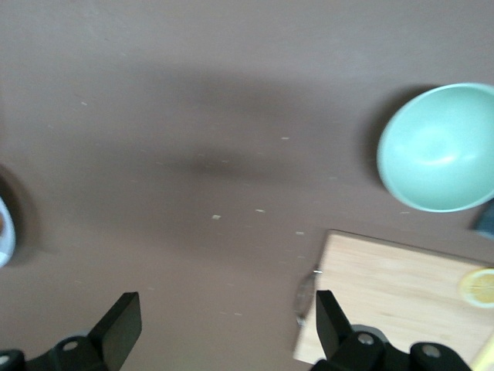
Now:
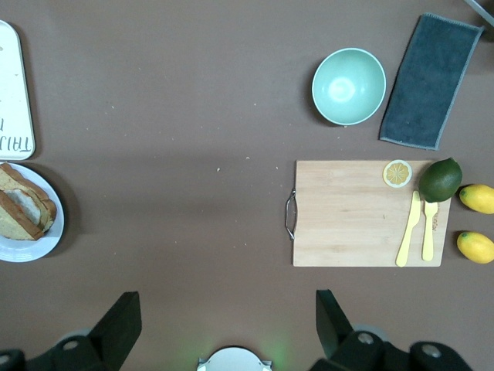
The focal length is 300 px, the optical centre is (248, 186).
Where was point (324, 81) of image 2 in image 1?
[408, 127]
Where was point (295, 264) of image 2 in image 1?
[297, 357]
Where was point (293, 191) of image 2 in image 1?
[315, 270]
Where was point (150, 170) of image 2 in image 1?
[125, 195]
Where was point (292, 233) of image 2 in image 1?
[301, 319]
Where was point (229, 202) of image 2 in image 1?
[224, 260]
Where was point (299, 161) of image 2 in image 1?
[334, 235]
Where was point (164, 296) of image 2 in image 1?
hidden
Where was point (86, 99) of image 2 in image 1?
[49, 84]
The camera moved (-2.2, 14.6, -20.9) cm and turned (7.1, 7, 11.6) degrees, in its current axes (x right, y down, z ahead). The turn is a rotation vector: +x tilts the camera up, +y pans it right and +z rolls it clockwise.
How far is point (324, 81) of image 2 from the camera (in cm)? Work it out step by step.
In image 1: (408, 127)
Lens distortion: small
Without the rotation = (408, 127) rotated by (-7.1, -7, -11.6) degrees = (351, 142)
Disparity in y = 142 - 81 = 61 px
Pixels from centre = 142 - 186 = -44 px
Depth = (focal length * move down - pixels from centre * move ahead) / disparity = (300 * 14.6 - (-44) * (-20.9)) / 61 = (4380 - 919.6) / 61 = 3460.4 / 61 = 56.7 cm
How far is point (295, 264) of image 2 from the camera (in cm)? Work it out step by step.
In image 1: (297, 357)
Lens distortion: small
Without the rotation = (297, 357) rotated by (-7.1, -7, -11.6) degrees = (302, 395)
Disparity in y = 395 - 264 = 131 px
Pixels from centre = 395 - 186 = 209 px
Depth = (focal length * move down - pixels from centre * move ahead) / disparity = (300 * 14.6 - 209 * (-20.9)) / 131 = (4380 - (-4368.1)) / 131 = 8748.1 / 131 = 66.8 cm
